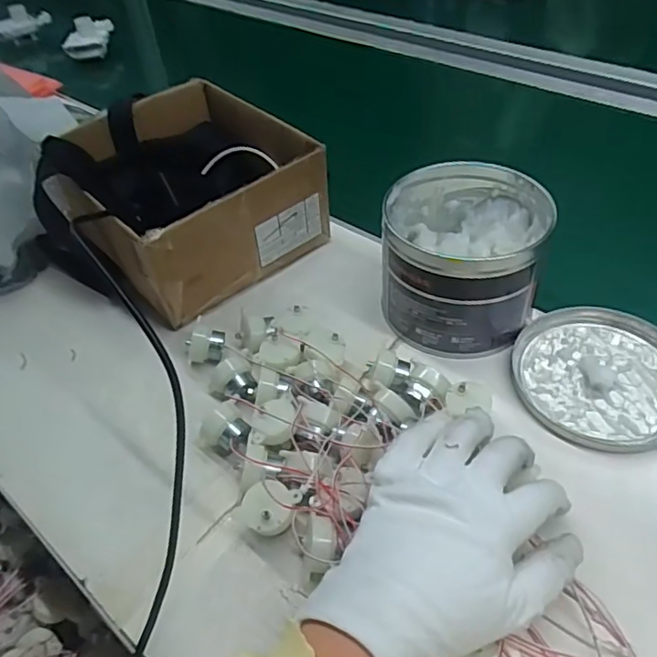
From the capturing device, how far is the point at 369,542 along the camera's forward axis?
0.29m

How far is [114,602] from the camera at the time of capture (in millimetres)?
353

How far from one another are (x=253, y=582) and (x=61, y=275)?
366mm

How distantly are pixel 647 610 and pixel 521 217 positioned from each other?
0.963 feet

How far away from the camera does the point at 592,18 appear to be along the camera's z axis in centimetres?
151.2

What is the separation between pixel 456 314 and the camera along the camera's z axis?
446mm

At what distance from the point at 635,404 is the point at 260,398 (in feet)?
0.90

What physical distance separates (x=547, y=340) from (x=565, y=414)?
0.235 feet

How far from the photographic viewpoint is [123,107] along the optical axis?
22.59 inches

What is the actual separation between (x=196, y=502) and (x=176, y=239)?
198 millimetres

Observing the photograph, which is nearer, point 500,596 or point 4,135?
point 500,596

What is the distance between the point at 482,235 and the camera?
0.50 meters

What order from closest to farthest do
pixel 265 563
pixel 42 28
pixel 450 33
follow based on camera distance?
pixel 265 563, pixel 450 33, pixel 42 28

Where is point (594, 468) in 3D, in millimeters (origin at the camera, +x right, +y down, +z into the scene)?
(179, 94, 384)

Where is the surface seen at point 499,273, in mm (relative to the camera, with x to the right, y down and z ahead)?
(127, -41, 427)

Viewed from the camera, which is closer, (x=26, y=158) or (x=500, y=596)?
(x=500, y=596)

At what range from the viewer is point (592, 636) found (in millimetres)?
312

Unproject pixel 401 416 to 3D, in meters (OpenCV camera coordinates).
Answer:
(0.051, 0.062, 0.399)

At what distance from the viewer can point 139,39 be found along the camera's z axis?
56.44 inches

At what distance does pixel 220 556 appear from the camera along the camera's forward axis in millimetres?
365

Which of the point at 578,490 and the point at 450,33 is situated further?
the point at 450,33

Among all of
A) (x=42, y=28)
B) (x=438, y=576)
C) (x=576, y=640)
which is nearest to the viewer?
(x=438, y=576)

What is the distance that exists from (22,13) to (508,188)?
101.5 centimetres
